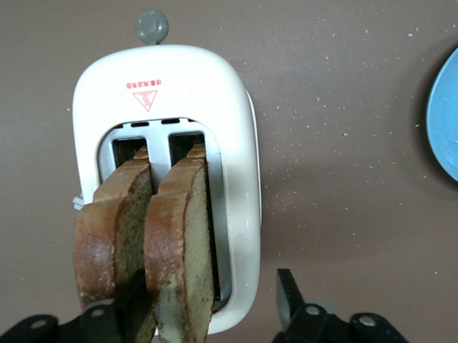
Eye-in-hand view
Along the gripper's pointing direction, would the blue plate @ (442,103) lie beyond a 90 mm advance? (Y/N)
Y

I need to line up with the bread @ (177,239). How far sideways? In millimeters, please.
Close to 14 mm left.

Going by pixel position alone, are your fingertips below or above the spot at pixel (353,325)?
The fingertips appear above the spot at pixel (353,325) in the camera image.

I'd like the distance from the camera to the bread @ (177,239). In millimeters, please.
Its depth is about 124 mm.

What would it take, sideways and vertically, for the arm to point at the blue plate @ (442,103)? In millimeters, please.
Translate 247 mm right and 129 mm up.

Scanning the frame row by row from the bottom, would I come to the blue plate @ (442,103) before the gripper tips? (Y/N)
N.

